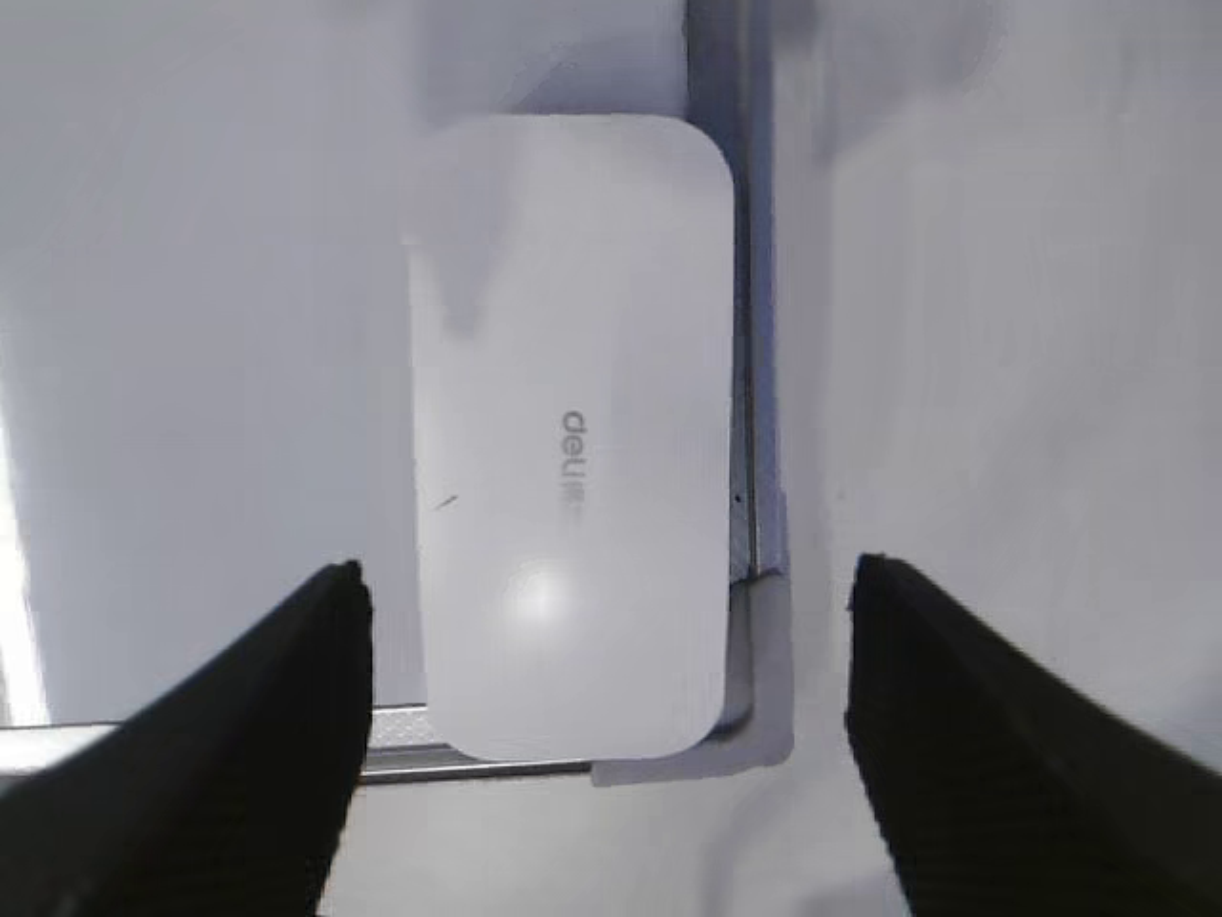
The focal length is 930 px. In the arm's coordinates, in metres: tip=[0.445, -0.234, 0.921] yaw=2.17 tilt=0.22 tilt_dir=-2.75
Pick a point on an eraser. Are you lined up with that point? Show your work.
Eraser: pixel (569, 491)
Where the gripper would land: (586, 496)
Error right in the image ~ -0.003 m
Error up in the image ~ 0.001 m
Image right, in the arm's axes = (cos(yaw), sin(yaw)) = (cos(2.17), sin(2.17)) = (-0.564, 0.826)
Image up, in the arm's axes = (-sin(yaw), cos(yaw)) = (-0.826, -0.564)
Move = error right * image right + error up * image up = -0.003 * (-0.564, 0.826) + 0.001 * (-0.826, -0.564) = (0.001, -0.003) m
Target = tip + move = (0.445, -0.234) + (0.001, -0.003) = (0.446, -0.237) m
Length of the move = sqrt(0.001**2 + (-0.003)**2) = 0.003 m
Lined up (within 0.02 m)? 0.003 < 0.02, so yes
